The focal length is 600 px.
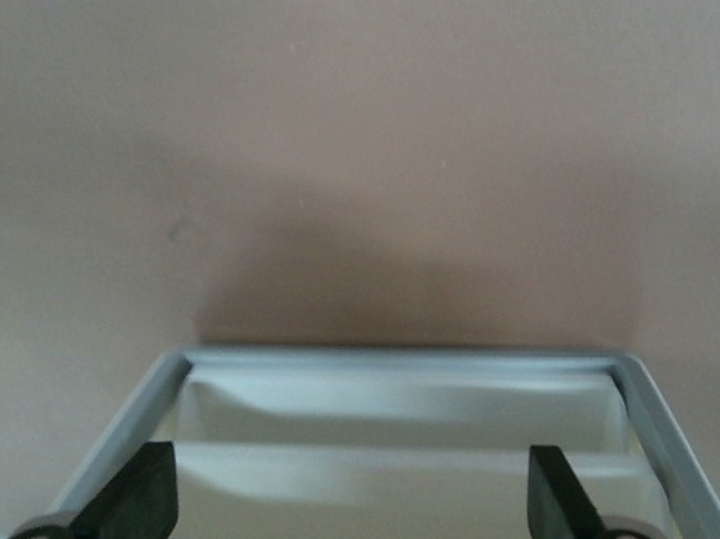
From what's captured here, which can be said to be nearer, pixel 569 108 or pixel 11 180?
pixel 569 108

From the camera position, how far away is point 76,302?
0.384m

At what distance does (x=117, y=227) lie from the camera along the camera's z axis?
13.99 inches

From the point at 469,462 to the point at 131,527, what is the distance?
0.190 m

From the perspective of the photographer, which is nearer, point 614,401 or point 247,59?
point 247,59

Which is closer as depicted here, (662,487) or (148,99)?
(662,487)

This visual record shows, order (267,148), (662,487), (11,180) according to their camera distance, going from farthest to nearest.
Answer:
(11,180)
(267,148)
(662,487)

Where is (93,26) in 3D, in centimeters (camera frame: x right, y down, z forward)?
(-13.5, -12.3, 30.4)

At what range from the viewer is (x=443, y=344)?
360mm

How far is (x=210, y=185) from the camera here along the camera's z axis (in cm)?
33.5

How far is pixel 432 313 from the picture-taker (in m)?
0.352

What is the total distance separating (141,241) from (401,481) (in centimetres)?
20.2

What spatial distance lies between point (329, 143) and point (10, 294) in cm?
23.4

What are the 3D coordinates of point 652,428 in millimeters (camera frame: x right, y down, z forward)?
(145, 79, 290)

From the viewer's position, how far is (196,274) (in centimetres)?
36.3

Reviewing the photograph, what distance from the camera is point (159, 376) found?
0.352 metres

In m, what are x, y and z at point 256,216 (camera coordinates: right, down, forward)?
(-0.058, -0.030, 0.339)

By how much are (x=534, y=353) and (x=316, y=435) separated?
0.142 meters

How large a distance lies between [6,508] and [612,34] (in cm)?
53.9

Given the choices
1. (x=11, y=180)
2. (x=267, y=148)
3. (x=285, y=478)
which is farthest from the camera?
(x=11, y=180)

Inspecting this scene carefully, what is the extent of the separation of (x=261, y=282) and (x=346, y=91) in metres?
0.125

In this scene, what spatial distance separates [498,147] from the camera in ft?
0.990

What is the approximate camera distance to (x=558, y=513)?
0.123 metres
